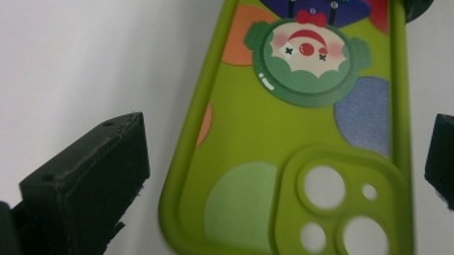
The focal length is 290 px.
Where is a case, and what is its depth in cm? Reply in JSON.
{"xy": [272, 124], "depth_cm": 9.4}
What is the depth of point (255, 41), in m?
0.106
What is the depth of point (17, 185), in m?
0.159
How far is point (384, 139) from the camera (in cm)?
9.4
